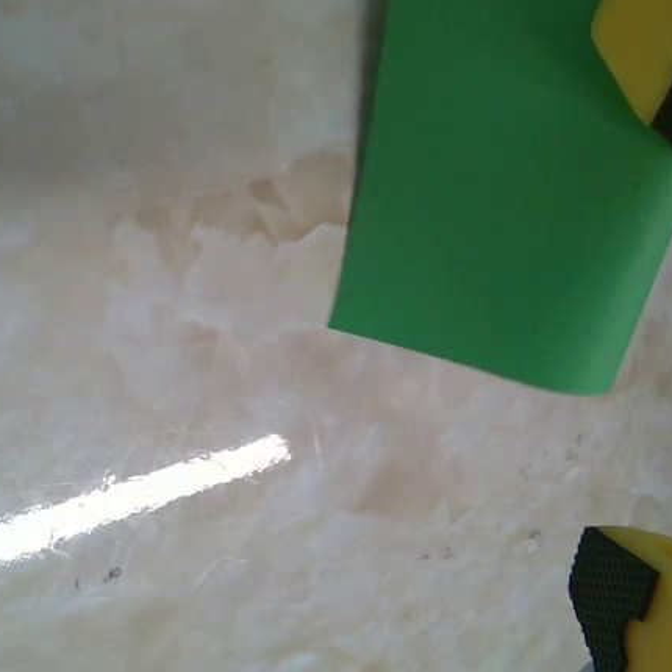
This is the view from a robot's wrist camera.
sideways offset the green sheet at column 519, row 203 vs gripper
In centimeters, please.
6.9 centimeters to the right, more or less.
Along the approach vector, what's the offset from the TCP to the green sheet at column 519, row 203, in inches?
3.9 inches or so.
